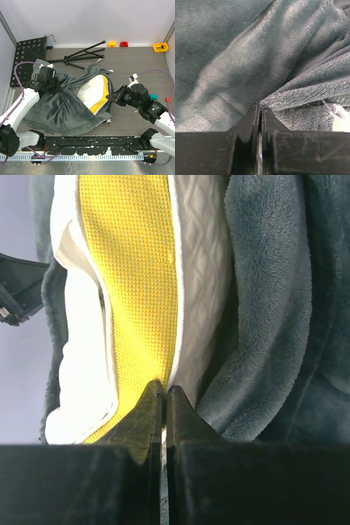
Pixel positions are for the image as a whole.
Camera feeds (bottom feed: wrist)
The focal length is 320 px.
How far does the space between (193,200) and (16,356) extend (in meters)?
0.706

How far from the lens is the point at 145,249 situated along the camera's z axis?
135 millimetres

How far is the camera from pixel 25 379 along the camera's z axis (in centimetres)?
74.7

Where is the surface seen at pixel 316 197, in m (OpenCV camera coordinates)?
(0.080, -0.086, 0.178)

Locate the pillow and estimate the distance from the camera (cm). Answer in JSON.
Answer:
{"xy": [198, 262], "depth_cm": 14.8}

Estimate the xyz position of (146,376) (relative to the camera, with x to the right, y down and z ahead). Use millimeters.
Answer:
(-14, 12, 149)

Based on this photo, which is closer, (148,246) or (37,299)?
(148,246)

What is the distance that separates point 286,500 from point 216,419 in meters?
0.159

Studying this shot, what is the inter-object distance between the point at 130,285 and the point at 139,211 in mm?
30

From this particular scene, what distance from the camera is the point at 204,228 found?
147 millimetres

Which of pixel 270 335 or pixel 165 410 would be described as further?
pixel 270 335

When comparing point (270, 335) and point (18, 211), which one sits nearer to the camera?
point (270, 335)

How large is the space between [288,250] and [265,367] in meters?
0.067

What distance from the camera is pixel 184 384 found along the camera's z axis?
15.4 centimetres

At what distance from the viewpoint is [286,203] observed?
16.2cm

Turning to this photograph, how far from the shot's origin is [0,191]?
67.4 centimetres

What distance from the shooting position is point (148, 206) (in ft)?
0.429

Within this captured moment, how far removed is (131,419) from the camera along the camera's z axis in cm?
9.7
